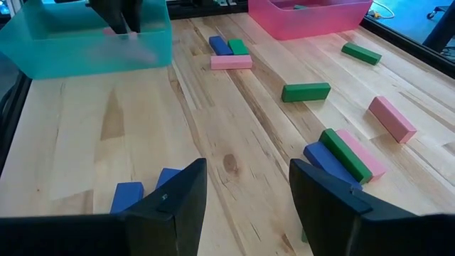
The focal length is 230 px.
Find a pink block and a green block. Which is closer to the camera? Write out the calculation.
Pink block: pixel (395, 123), depth ≈ 32.1 cm
Green block: pixel (332, 141), depth ≈ 28.4 cm
Compare the depths: 28.4 < 32.1
Closer to the camera: green block
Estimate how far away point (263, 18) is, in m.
0.542
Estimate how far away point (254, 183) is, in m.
0.266
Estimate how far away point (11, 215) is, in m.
0.228
